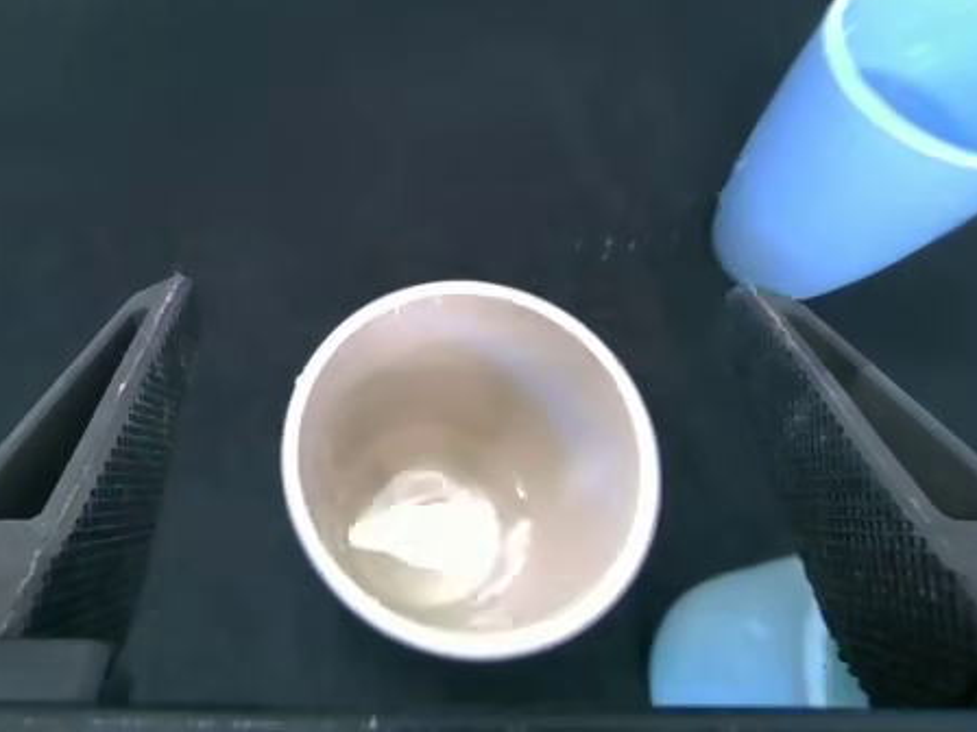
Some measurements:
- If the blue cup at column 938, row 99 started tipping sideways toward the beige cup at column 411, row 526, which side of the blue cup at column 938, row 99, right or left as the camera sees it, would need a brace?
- Left.
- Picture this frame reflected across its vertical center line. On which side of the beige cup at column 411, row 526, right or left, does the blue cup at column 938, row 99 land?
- Left.
